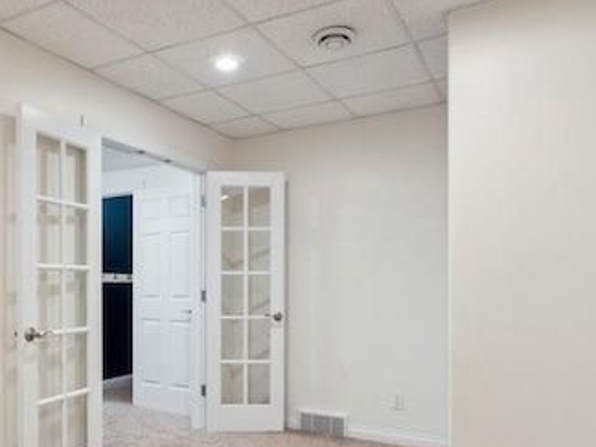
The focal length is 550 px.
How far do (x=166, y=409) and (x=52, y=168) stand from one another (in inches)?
110

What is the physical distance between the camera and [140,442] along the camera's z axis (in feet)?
12.2

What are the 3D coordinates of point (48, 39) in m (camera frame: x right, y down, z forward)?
(-1.30, -0.95, 2.79)

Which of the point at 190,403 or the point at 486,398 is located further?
the point at 190,403

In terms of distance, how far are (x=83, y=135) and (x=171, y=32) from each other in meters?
0.75

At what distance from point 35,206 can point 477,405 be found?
232 centimetres

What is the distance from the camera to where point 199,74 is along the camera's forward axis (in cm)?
338

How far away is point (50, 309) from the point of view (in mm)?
2767

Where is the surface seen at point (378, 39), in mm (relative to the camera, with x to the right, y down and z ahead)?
(384, -931, 3039)

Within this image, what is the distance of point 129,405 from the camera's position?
4904 millimetres

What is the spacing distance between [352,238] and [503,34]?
195 centimetres

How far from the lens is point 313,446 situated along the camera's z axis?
12.5 ft

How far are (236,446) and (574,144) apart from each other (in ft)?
9.01

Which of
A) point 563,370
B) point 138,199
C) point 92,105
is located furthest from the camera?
point 138,199

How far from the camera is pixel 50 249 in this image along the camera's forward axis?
279 cm

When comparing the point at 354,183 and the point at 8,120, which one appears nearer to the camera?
the point at 8,120

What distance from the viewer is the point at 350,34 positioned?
2929mm

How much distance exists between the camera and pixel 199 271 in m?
4.40

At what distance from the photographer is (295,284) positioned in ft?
14.6

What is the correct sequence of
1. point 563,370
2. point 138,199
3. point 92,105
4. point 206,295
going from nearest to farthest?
point 563,370
point 92,105
point 206,295
point 138,199

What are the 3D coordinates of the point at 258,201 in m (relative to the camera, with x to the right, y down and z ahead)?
(-0.35, -0.17, 4.56)

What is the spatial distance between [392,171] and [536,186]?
174 centimetres

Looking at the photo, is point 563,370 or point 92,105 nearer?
point 563,370
